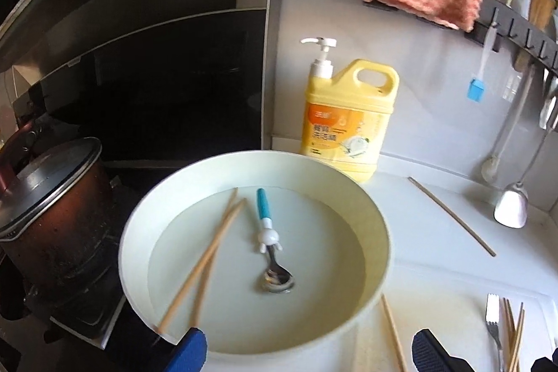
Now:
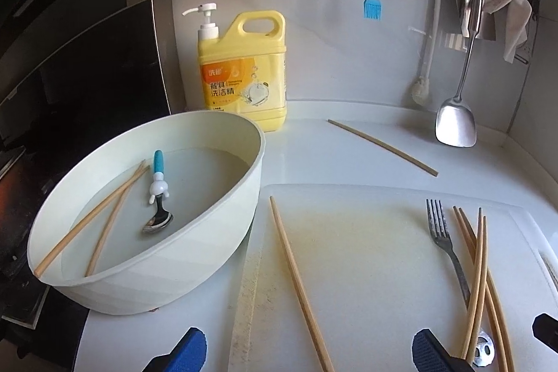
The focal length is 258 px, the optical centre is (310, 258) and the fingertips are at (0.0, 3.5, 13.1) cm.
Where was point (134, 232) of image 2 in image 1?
[246, 282]
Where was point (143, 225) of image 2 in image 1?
[257, 278]
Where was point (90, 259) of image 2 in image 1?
[192, 302]
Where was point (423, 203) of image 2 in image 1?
[484, 294]
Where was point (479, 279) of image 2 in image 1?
[512, 364]
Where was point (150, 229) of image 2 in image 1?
[271, 288]
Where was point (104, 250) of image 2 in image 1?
[209, 295]
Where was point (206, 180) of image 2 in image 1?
[314, 237]
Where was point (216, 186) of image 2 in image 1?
[327, 247]
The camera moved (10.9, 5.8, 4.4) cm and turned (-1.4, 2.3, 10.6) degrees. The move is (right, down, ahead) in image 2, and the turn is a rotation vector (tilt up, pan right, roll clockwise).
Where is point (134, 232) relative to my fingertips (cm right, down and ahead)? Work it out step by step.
Match in image 1: (246, 282)
Lens distortion: too large to triangulate
Depth ≈ 22.4 cm
Right of the camera ≈ -18.3 cm
Down from the camera ≈ -2.8 cm
Offset = (right, down, depth) - fingertips = (-18.3, -2.8, 22.4) - (0.0, 3.5, 13.1) = (-18.3, -6.3, 9.3) cm
If I closed now, would that point be between the fingertips? no
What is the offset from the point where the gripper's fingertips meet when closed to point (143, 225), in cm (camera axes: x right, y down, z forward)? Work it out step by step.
Match in image 1: (257, 278)
Lens distortion: too large to triangulate
Depth ≈ 22.9 cm
Right of the camera ≈ -17.5 cm
Down from the camera ≈ -3.4 cm
Offset = (right, down, depth) - fingertips = (-17.5, -3.4, 22.9) - (0.0, 3.5, 13.1) = (-17.5, -6.9, 9.8) cm
If I closed now, would that point be between the fingertips? no
